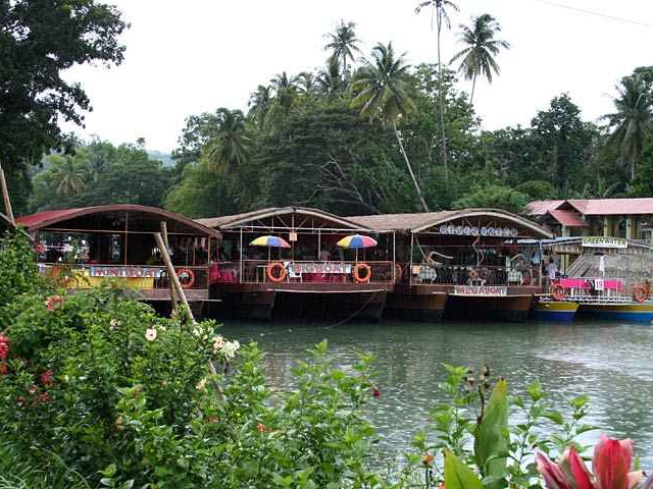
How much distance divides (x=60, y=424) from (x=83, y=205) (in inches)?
2192

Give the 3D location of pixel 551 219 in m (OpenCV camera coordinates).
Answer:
(11.28, -1.25, 41.41)

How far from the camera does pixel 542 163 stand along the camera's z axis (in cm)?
4800

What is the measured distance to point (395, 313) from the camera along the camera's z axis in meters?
26.1

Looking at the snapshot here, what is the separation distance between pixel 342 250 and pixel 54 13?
36.7 ft

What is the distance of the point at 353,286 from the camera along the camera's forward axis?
22.6m

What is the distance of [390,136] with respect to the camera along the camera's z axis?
42047 mm

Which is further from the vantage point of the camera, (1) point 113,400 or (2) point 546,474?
(1) point 113,400

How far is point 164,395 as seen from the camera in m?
4.52

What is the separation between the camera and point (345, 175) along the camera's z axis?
39.9m

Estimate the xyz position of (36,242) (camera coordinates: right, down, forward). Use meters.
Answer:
(-7.00, -0.04, 19.97)

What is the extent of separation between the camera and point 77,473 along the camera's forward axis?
4.52 meters

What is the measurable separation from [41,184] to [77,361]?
7128 cm

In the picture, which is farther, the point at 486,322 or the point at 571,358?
the point at 486,322

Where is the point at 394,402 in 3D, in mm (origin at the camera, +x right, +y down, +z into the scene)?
(968, 2263, 11792)

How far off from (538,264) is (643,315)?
3479mm

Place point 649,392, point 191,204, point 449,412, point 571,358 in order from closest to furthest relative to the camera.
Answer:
point 449,412 → point 649,392 → point 571,358 → point 191,204

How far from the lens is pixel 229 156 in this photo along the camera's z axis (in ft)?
147

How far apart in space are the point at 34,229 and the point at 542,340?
1256cm

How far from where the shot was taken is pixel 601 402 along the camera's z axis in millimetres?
12339

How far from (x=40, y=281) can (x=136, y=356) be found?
4368 millimetres

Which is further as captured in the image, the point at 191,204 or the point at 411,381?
the point at 191,204

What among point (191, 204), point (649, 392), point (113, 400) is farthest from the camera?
point (191, 204)
